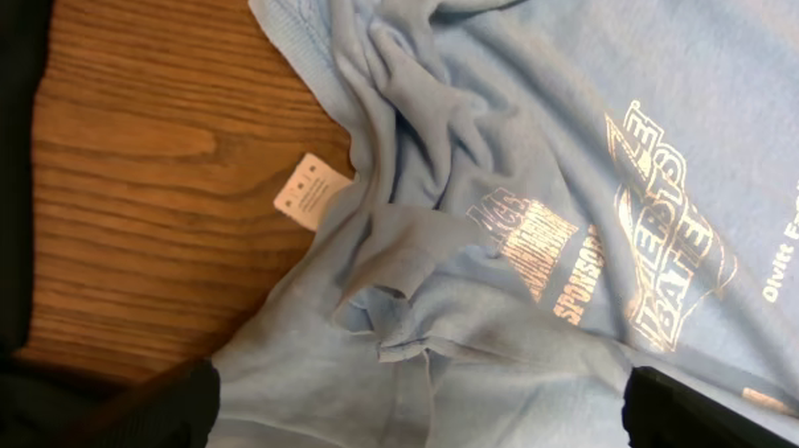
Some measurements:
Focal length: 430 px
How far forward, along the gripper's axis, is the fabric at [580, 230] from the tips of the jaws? ~3.8 inches
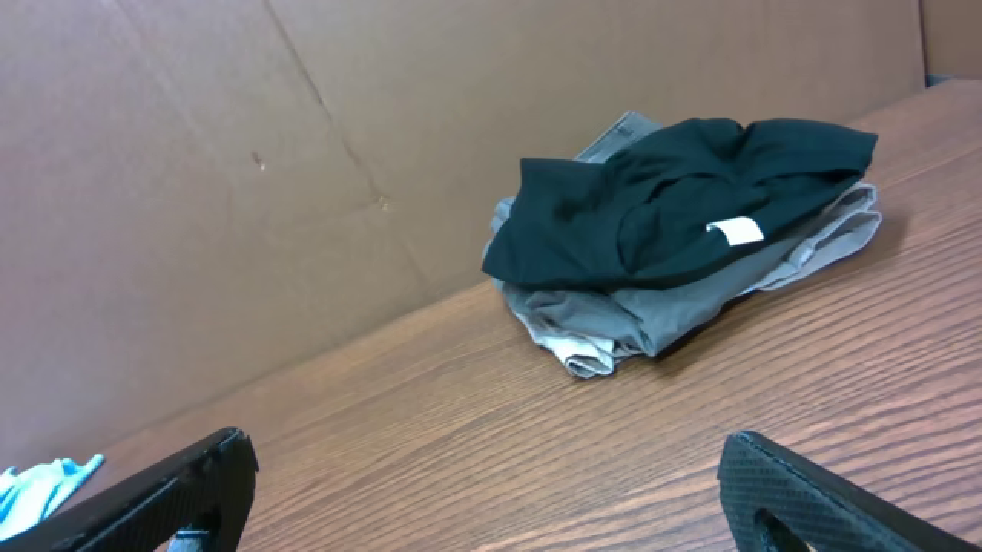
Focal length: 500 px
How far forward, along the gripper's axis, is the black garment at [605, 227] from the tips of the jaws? ~11.7 inches
